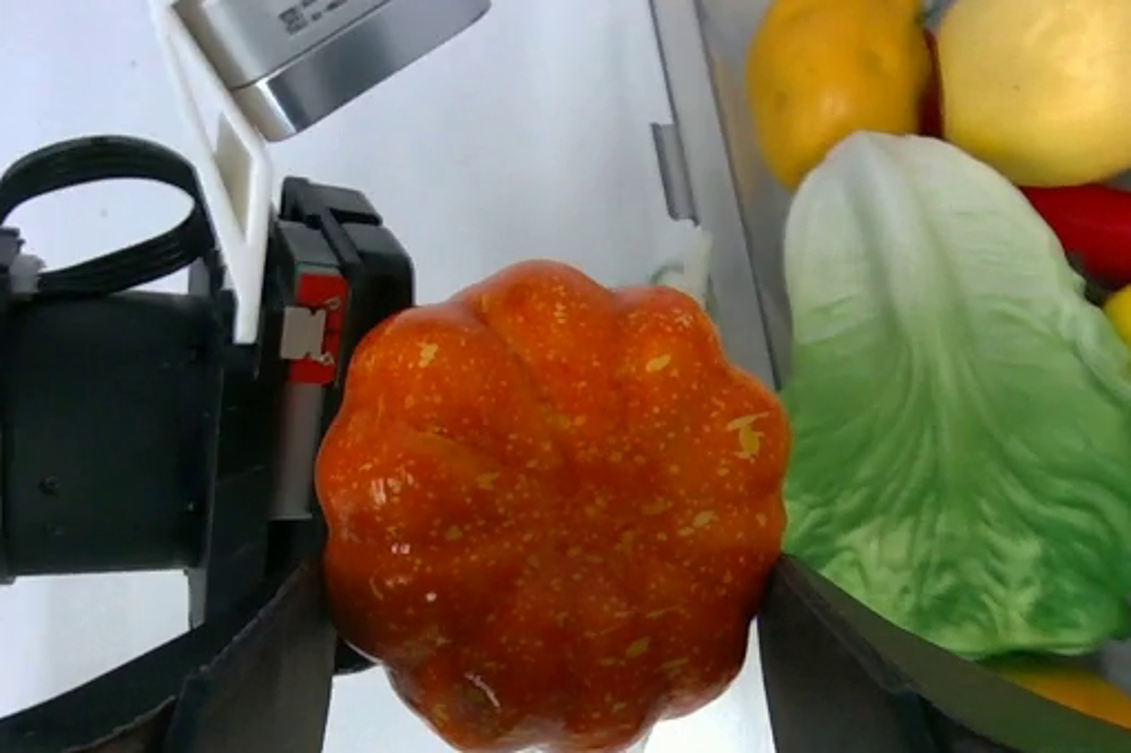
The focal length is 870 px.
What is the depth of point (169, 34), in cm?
11.9
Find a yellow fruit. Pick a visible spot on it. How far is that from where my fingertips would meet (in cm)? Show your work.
Where the fingertips would meet: pixel (549, 574), depth ≈ 14.9 cm
Yellow fruit: pixel (839, 54), depth ≈ 29.7 cm
Ahead = object depth - fingertip depth = 29.7 - 14.9 = 14.8 cm
Right of the fingertips ≈ 9.8 cm
Down from the fingertips ≈ -16.0 cm
Total distance = √(ahead² + right² + down²) = √(14.8² + 9.8² + (-16.0)²) = 23.9 cm
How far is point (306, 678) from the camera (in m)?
0.12
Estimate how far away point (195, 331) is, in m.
0.16
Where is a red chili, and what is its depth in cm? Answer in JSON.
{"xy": [1129, 235], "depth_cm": 27.2}
